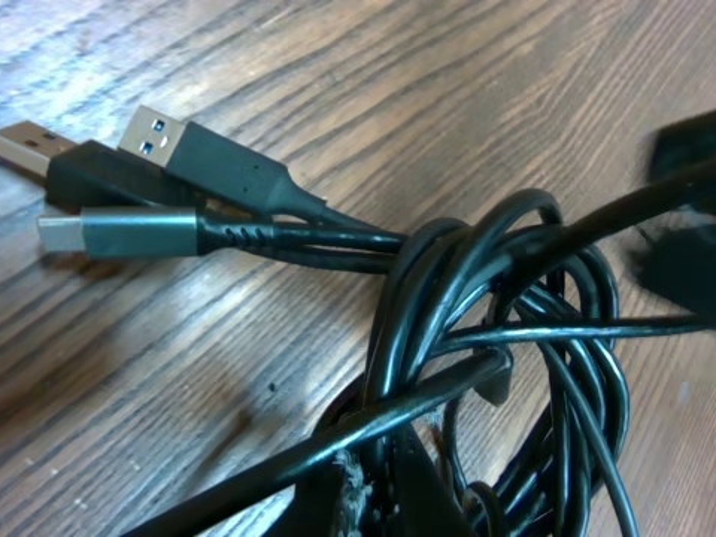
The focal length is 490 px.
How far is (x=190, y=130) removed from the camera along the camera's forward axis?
4.39 inches

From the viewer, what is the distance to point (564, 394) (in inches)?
4.48

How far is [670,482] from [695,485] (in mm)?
30

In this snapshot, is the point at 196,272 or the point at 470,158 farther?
the point at 470,158

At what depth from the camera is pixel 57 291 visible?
0.112m

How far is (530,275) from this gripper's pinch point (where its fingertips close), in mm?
44

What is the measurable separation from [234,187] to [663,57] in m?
0.250

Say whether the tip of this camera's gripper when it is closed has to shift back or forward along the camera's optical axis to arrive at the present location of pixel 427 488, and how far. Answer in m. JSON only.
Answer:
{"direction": "back", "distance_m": 0.031}

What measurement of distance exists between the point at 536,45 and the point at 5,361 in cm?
20.5

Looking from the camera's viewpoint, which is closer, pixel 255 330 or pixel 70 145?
pixel 70 145

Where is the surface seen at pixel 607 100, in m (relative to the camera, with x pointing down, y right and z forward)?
(-0.079, 0.117, 0.220)

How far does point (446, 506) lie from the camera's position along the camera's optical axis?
2.37 inches

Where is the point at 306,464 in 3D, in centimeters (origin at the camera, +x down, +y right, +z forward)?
(2.9, -0.7, 7.1)

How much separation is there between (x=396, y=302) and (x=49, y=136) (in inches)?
3.32

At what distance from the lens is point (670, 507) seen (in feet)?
0.822

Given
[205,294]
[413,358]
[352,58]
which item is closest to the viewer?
[413,358]

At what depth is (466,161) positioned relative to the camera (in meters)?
0.174

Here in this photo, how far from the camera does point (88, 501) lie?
11.5 centimetres

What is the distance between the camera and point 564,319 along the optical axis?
0.347 ft

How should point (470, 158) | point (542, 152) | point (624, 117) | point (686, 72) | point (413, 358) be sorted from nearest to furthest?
point (413, 358) → point (470, 158) → point (542, 152) → point (624, 117) → point (686, 72)

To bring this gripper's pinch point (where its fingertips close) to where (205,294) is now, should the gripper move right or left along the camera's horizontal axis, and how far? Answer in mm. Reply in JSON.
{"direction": "left", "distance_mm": 44}

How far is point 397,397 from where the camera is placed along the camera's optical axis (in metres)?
0.081

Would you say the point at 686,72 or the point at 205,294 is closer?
the point at 205,294

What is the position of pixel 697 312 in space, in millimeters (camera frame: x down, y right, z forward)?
(7, 57, 78)

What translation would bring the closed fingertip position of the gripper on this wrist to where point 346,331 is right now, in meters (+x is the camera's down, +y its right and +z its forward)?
(-0.014, -0.008, 0.055)

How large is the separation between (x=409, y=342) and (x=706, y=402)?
278 millimetres

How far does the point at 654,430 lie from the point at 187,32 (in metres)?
0.271
